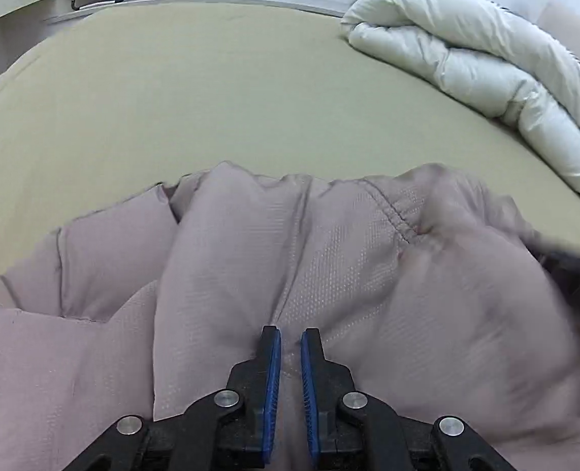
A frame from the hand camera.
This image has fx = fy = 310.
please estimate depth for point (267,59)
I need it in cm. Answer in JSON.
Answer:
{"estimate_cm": 45.4}
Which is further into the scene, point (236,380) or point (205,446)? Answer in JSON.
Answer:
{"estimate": "point (236,380)"}
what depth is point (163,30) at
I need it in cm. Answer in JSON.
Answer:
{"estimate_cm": 53.4}
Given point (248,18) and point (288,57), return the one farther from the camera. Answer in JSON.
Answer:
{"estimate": "point (248,18)"}
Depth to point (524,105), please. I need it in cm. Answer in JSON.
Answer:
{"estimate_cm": 48.2}
